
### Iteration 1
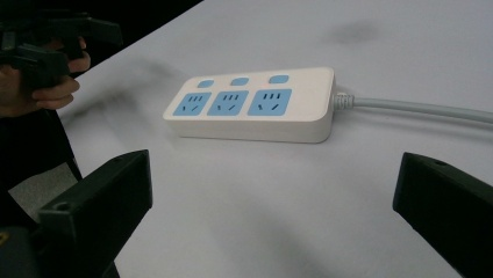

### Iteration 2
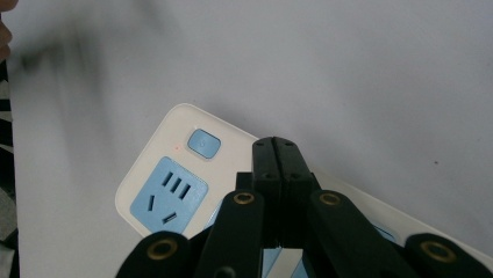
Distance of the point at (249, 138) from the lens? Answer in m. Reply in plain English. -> The point at (249, 138) sits about 0.123 meters away.
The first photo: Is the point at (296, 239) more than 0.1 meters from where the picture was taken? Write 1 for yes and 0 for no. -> 1
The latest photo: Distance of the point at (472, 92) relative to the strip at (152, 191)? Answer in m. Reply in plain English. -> Estimated: 0.169 meters.
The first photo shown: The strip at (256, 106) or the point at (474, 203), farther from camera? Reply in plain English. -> The strip at (256, 106), by depth.
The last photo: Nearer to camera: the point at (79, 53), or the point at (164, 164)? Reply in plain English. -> The point at (164, 164).
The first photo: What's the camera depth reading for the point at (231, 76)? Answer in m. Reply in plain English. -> That's 0.273 meters.
